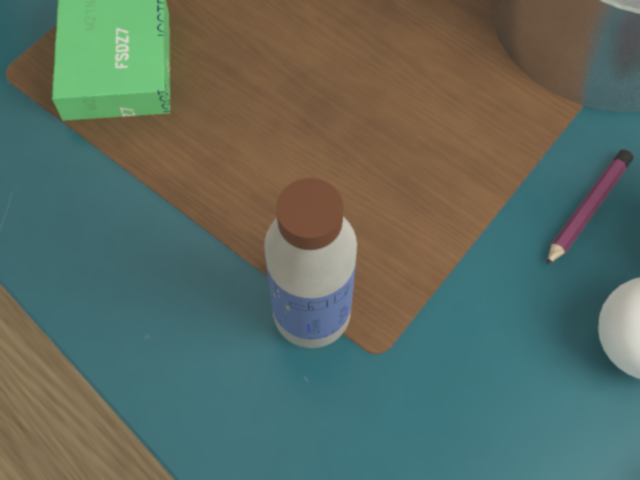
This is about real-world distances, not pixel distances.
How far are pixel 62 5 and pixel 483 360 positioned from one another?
13.81 inches

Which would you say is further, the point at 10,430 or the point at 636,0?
the point at 10,430

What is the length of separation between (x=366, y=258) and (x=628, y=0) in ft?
0.877

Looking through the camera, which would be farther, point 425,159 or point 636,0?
point 636,0

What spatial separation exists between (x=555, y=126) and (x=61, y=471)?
3.518 feet

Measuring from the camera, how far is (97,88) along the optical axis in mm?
536

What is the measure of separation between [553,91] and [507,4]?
0.064 metres

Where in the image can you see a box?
(111, 58)

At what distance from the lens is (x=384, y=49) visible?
58.1 cm

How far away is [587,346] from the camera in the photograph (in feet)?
1.621

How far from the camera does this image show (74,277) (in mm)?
512

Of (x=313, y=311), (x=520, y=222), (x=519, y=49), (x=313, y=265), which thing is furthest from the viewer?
(x=519, y=49)

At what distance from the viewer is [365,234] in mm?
522

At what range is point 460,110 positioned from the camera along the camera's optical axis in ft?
1.838

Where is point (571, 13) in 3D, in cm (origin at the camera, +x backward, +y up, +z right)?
(-50.0, 13.1, 14.6)

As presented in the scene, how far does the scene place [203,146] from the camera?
548mm

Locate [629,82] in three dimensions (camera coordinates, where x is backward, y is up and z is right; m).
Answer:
(-0.530, 0.097, 0.191)

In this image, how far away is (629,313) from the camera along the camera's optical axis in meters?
0.450
